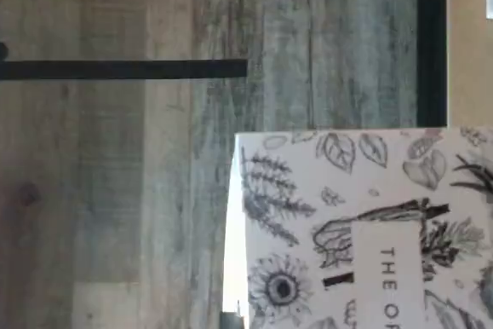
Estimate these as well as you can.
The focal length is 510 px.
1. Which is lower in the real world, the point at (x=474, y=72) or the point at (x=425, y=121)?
The point at (x=425, y=121)
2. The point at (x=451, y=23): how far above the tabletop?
72 mm
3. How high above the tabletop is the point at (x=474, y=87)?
73 mm
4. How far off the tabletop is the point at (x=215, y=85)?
0 mm
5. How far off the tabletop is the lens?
507 mm
